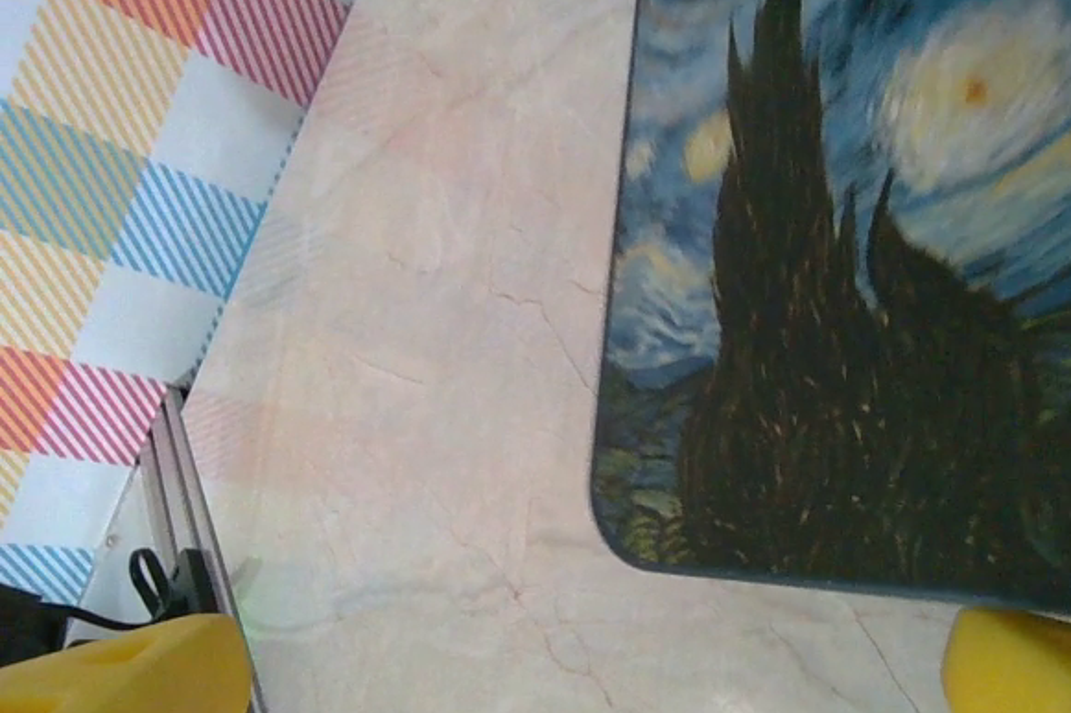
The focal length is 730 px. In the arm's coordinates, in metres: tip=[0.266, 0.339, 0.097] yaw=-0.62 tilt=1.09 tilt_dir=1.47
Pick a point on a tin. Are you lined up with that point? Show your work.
Tin: pixel (885, 245)
Going straight down, the gripper lands at: (880, 663)
Error right in the picture ≈ 0.042 m
Error up in the picture ≈ 0.046 m
Picture right, in the arm's axes = (cos(yaw), sin(yaw)) = (cos(-0.62), sin(-0.62)) = (0.814, -0.581)
Picture up, in the arm's axes = (-sin(yaw), cos(yaw)) = (0.581, 0.814)
Move = error right × picture right + error up × picture up = 0.042 × (0.814, -0.581) + 0.046 × (0.581, 0.814) = (0.061, 0.013) m
New position = tip + move = (0.266, 0.339) + (0.061, 0.013) = (0.327, 0.352) m
Distance to move = √(0.061² + 0.013²) = 0.062 m
Lined up (within 0.02 m)? 0.062 ≥ 0.02, so no
